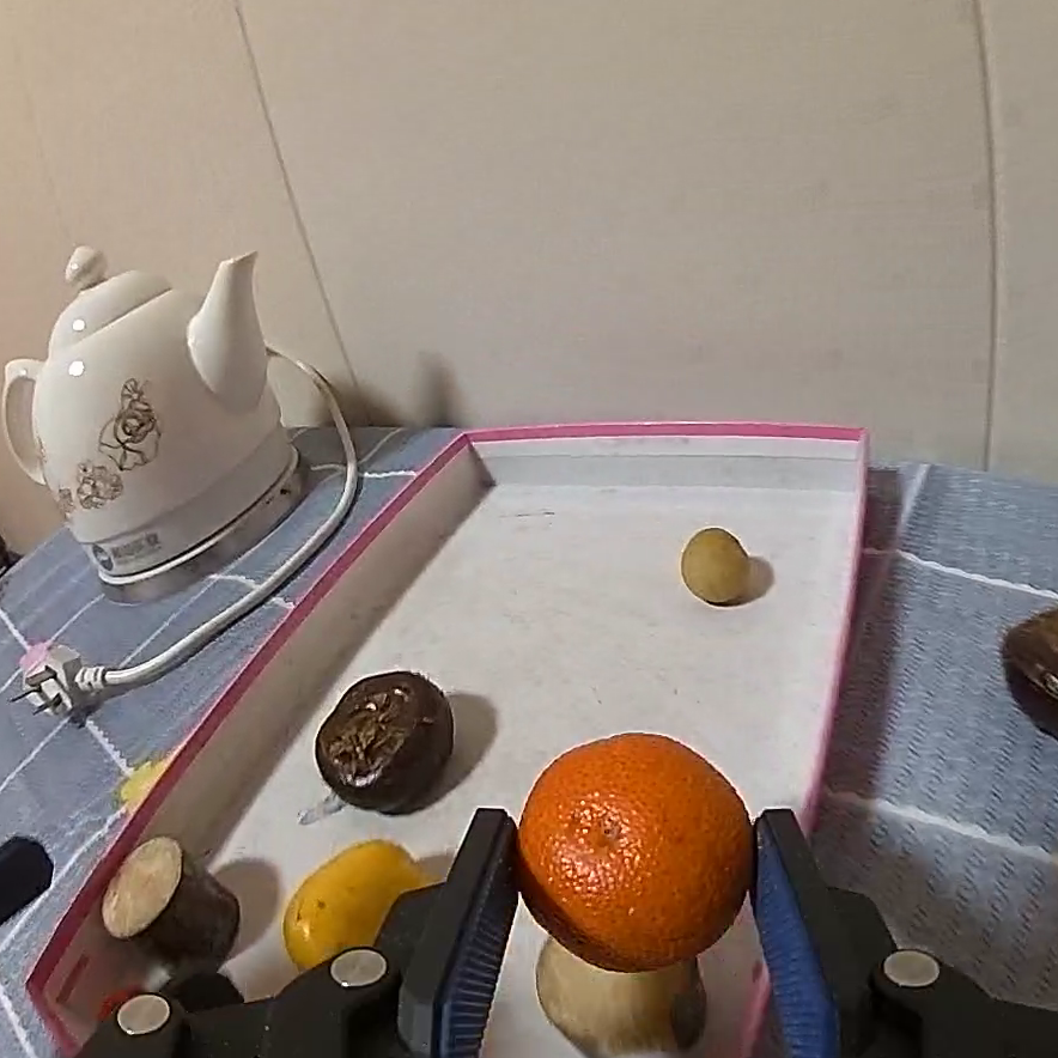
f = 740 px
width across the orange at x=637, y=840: 36 millimeters.
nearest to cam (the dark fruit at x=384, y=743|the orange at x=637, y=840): The orange.
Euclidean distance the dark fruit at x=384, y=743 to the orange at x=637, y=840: 119 millimeters.
